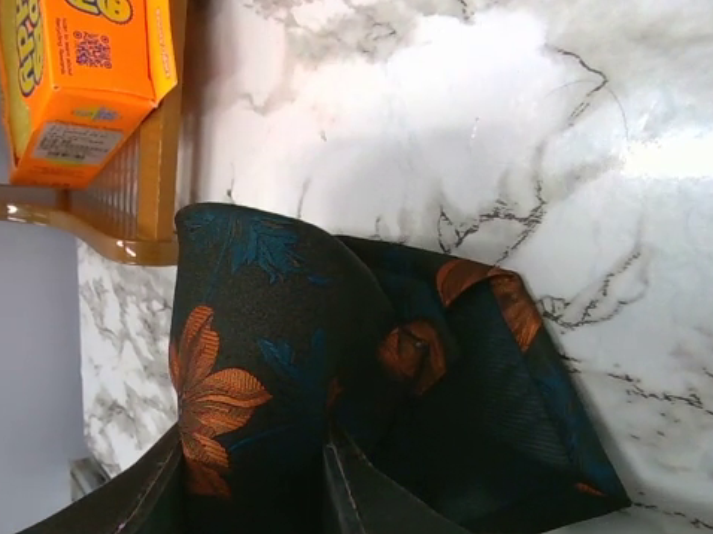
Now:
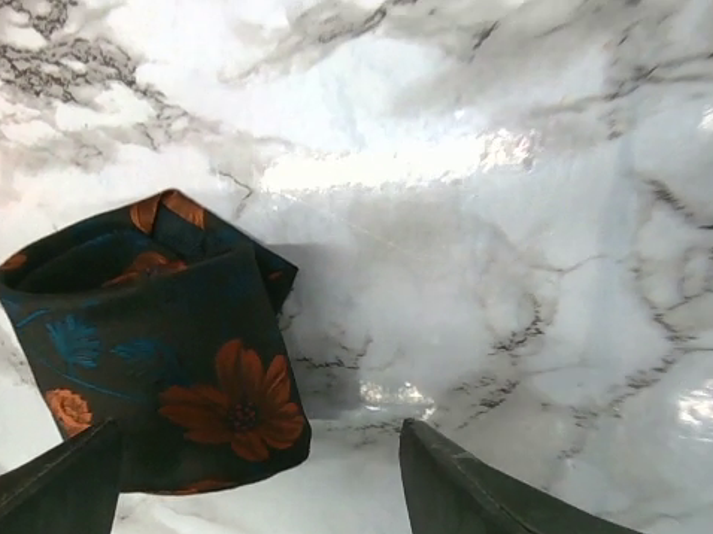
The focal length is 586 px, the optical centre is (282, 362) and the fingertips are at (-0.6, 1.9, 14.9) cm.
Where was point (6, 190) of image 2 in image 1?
[284, 89]
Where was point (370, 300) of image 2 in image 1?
out of view
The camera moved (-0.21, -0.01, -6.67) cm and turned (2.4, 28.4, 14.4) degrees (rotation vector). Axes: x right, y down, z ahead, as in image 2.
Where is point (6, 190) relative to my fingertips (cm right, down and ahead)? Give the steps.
Match in image 1: (284, 89)
Lens distortion: small
Without the rotation = (284, 89) rotated by (-2.4, -28.4, -14.4) degrees = (-107, 126)
Disparity in x = -107 - 6 = -113 px
Pixels from centre = -107 - 282 = -389 px
Depth = (focal length * move right - pixels from centre * move ahead) / disparity = (586 * (-0.21) - (-389) * (-6.67)) / (-113) = (-123.06 - 2594.63) / (-113) = -2717.69 / (-113) = 24.1 cm
Right of the camera = (x - centre x) * depth / focal length = (6 - 282) * 24.1 / 586 = -11.4 cm
Down from the camera = (y - centre y) * depth / focal length = (190 - 362) * 24.1 / 586 = -7.1 cm
From the fingertips = (right, down, depth) - fingertips = (-11.4, -7.1, 24.1) - (-0.6, 1.9, 14.9) = (-10.8, -9.0, 9.2) cm
Between the fingers? no
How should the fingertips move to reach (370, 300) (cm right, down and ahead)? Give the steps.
Match in image 1: out of view, so can't triangulate
Depth by eye ~ 19.0 cm
Right of the camera = (x - centre x) * depth / focal length = (370 - 282) * 19.0 / 586 = 2.9 cm
Down from the camera = (y - centre y) * depth / focal length = (300 - 362) * 19.0 / 586 = -2.0 cm
From the fingertips = (right, down, depth) - fingertips = (2.9, -2.0, 19.0) - (-0.6, 1.9, 14.9) = (3.5, -3.9, 4.1) cm
Between the fingers? no
